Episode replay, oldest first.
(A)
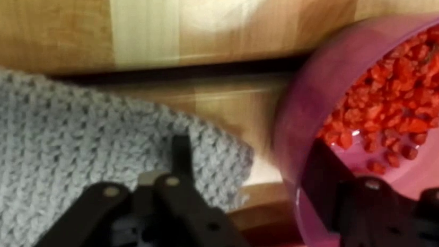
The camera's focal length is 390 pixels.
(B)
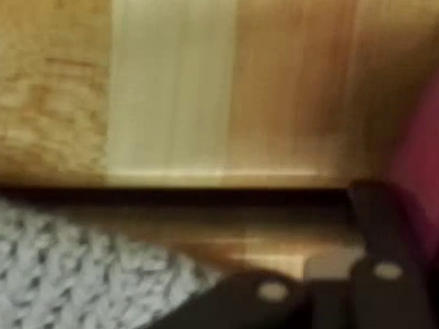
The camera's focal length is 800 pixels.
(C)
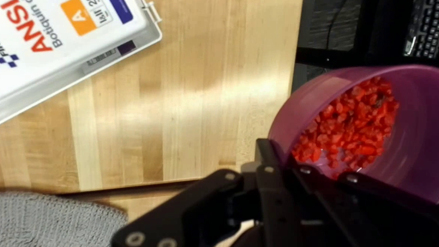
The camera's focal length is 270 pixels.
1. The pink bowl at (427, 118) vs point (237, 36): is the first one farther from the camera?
No.
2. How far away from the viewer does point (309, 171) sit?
12.5 centimeters.
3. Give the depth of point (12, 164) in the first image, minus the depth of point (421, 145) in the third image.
-5.5 centimeters.
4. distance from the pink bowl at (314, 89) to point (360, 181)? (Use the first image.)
4.1 centimeters.
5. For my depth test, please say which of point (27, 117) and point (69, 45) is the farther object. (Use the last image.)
Point (27, 117).
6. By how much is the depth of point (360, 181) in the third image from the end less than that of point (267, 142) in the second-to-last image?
5.2 centimeters.
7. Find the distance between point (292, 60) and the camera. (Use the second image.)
17.8 centimeters.
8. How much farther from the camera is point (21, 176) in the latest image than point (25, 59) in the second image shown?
16.3 centimeters.
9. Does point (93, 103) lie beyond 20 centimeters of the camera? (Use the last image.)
Yes.
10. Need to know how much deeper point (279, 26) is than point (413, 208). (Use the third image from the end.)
4.0 centimeters.
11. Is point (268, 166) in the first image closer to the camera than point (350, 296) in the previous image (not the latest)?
No.
